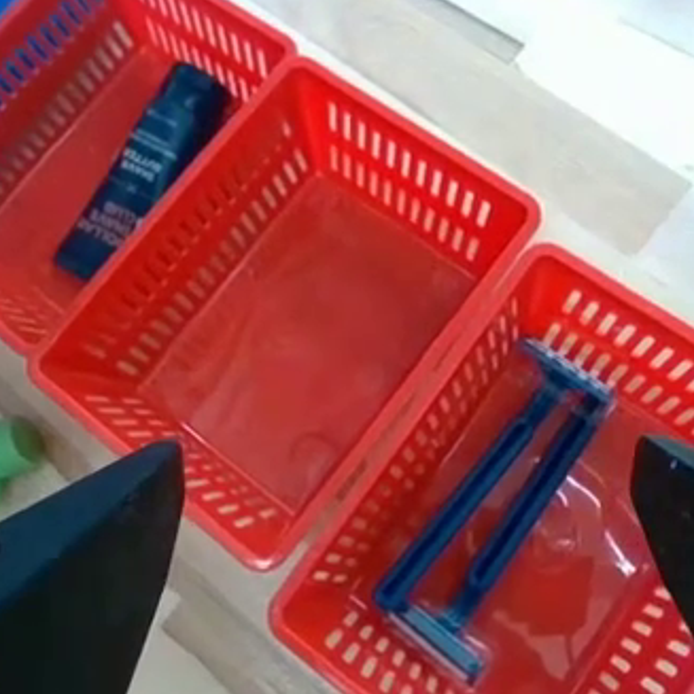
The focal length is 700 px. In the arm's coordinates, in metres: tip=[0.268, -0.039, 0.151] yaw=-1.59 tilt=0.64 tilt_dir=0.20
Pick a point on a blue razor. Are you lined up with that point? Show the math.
Blue razor: at (538, 484)
Where the gripper would land if lowered vertically: (454, 518)
Error right in the picture ≈ 0.031 m
Error up in the picture ≈ 0.012 m
Picture right, in the arm's axes = (cos(yaw), sin(yaw)) = (cos(-1.59), sin(-1.59)) = (-0.019, -1.000)
Picture up, in the arm's axes = (-sin(yaw), cos(yaw)) = (1.000, -0.019)
Move = error right × picture right + error up × picture up = 0.031 × (-0.019, -1.000) + 0.012 × (1.000, -0.019) = (0.011, -0.031) m
Goal = tip + move = (0.268, -0.039) + (0.011, -0.031) = (0.279, -0.070) m
Distance to move = √(0.011² + (-0.031)²) = 0.033 m
Lined up (within 0.02 m)? 0.033 ≥ 0.02, so no
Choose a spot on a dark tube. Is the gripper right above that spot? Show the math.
Dark tube: at (136, 162)
Where the gripper would land if lowered vertically: (454, 518)
Error right in the picture ≈ -0.129 m
Error up in the picture ≈ 0.148 m
Picture right, in the arm's axes = (cos(yaw), sin(yaw)) = (cos(-1.59), sin(-1.59)) = (-0.019, -1.000)
Picture up, in the arm's axes = (-sin(yaw), cos(yaw)) = (1.000, -0.019)
Move = error right × picture right + error up × picture up = -0.129 × (-0.019, -1.000) + 0.148 × (1.000, -0.019) = (0.150, 0.126) m
Goal = tip + move = (0.268, -0.039) + (0.150, 0.126) = (0.418, 0.087) m
Distance to move = √(0.150² + 0.126²) = 0.196 m
Lined up (within 0.02 m)? 0.196 ≥ 0.02, so no
